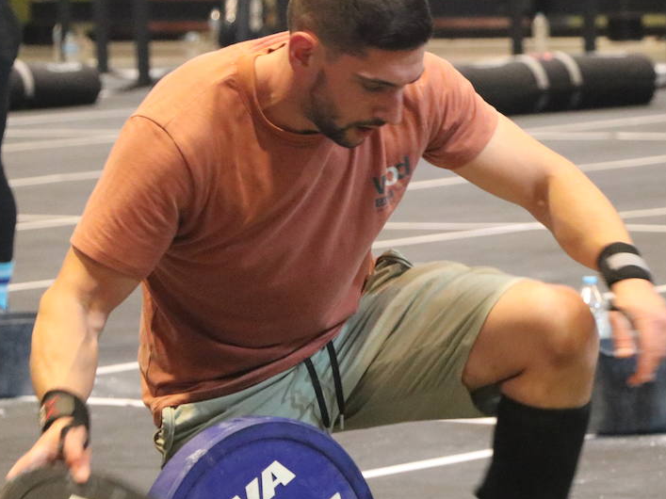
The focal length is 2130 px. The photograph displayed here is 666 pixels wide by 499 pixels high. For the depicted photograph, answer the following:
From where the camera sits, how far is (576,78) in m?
13.8

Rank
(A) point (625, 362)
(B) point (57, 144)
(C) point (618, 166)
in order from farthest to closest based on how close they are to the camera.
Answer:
(B) point (57, 144), (C) point (618, 166), (A) point (625, 362)

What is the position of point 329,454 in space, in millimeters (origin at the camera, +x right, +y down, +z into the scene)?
(-5, 303, 3163)

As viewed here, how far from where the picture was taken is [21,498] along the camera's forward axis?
273 cm

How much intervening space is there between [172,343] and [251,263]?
0.72 ft

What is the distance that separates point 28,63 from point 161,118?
13246 millimetres

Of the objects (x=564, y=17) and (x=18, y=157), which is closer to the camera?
(x=18, y=157)

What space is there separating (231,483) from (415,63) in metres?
0.65

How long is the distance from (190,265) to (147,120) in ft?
0.83

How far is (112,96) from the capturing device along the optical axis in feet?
54.9

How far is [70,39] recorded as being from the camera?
62.4ft

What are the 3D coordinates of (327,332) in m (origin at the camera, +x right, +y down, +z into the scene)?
(-0.01, 0.13, 3.36)

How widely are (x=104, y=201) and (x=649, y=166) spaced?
7718 millimetres

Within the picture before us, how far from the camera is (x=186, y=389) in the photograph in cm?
336

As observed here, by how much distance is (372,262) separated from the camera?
3562 millimetres

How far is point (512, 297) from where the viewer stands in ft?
10.8

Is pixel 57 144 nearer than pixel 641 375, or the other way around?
pixel 641 375

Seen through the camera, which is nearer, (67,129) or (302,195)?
(302,195)

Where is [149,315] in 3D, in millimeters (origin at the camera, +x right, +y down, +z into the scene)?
(-290, 105, 3400)

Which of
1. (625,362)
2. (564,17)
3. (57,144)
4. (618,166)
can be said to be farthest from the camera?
(564,17)

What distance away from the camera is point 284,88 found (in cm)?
312

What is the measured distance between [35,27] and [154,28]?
4.31 feet

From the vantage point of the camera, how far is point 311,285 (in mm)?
3282
